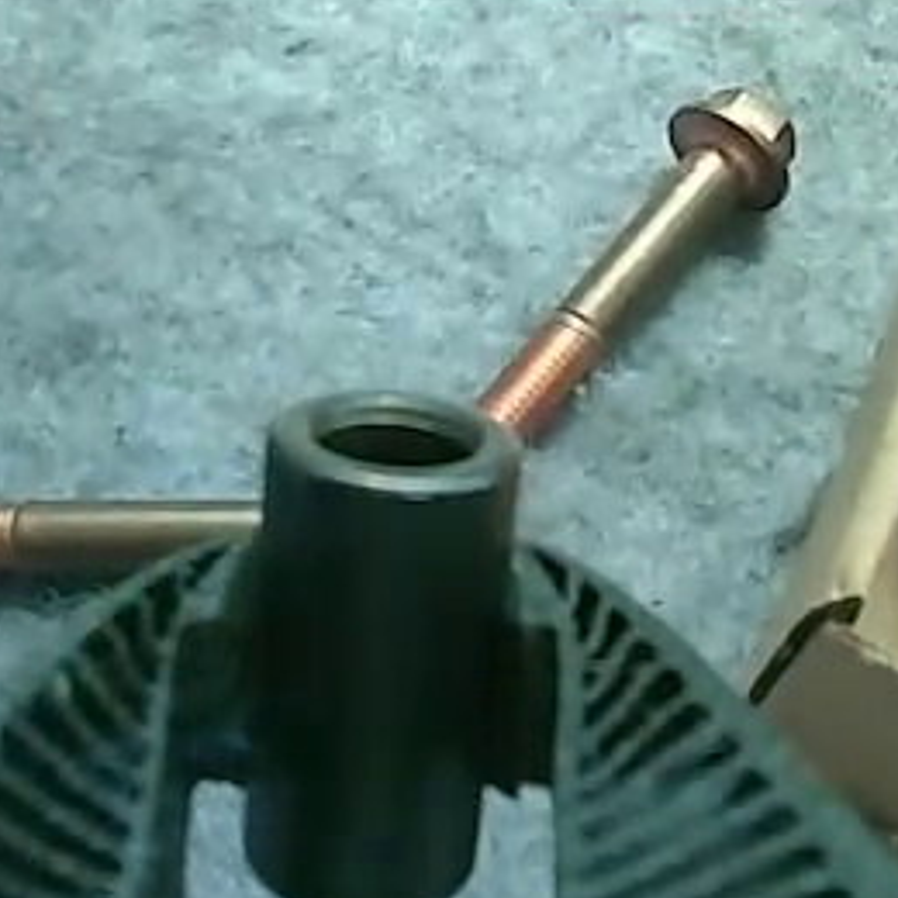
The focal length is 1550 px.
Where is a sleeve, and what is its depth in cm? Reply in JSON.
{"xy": [392, 695], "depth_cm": 11.6}
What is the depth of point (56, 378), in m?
0.22
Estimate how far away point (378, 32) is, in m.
0.25
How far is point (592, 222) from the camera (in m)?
0.24
